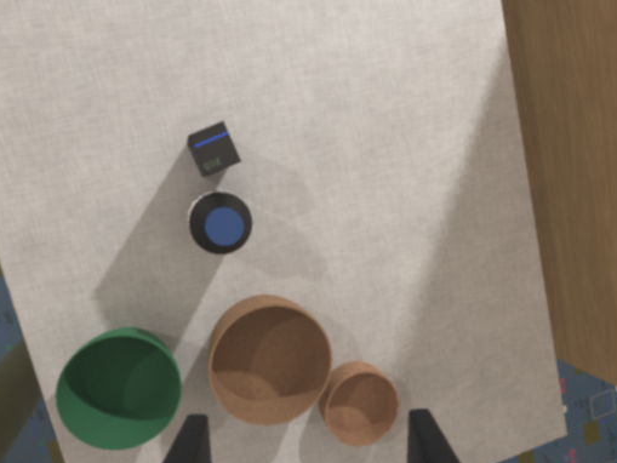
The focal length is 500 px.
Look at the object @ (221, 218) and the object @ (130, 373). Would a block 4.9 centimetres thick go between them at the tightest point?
Yes.
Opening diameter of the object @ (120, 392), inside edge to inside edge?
About 10.2 centimetres.
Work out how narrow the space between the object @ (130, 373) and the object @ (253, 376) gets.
About 2.5 centimetres.
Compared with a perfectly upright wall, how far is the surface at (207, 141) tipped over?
About 90 deg.
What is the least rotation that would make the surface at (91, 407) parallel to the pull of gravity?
About 13 deg.
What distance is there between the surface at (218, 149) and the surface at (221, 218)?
About 5.7 centimetres.
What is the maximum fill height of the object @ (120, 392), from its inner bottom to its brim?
About 5.7 centimetres.
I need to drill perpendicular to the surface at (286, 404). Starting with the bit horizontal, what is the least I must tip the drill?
About 3 deg.
